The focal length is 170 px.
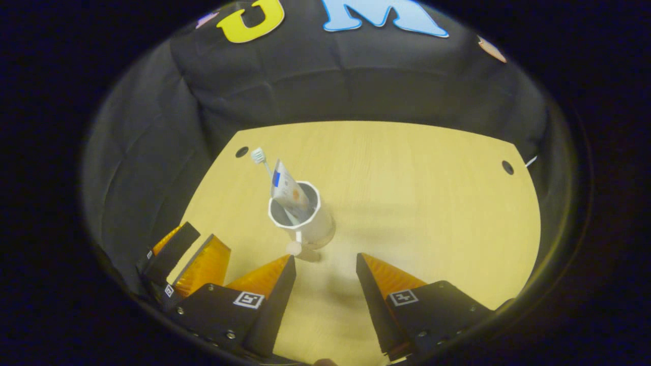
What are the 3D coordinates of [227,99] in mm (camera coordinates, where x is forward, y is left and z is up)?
(483, 410, 412)

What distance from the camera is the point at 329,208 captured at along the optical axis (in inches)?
11.37

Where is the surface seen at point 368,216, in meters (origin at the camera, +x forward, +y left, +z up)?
(0.263, -0.071, -0.056)

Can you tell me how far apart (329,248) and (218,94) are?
29.42 inches

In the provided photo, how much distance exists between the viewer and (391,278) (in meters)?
0.09

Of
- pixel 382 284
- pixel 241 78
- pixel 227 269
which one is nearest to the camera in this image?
pixel 382 284

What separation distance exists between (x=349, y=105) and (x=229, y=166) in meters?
0.41

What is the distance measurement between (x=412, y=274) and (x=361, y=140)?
32.6cm

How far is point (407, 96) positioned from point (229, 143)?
598mm

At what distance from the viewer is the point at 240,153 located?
44.3cm

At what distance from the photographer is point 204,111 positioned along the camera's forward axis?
549mm

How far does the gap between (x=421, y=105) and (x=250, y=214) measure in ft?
1.74

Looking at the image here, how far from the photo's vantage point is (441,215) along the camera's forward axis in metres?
0.23

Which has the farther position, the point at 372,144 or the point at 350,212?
the point at 372,144

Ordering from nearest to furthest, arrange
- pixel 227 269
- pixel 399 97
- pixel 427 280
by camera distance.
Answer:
pixel 427 280
pixel 227 269
pixel 399 97

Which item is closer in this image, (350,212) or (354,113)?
(350,212)

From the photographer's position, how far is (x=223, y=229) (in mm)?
315

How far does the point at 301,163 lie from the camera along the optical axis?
36.0 cm

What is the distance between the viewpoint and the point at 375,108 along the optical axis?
401 mm

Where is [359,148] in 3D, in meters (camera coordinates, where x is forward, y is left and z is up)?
(0.344, -0.072, 0.097)

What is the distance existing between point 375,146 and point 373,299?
327mm

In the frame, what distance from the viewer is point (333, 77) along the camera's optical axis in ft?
1.12

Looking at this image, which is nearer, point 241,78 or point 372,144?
point 372,144
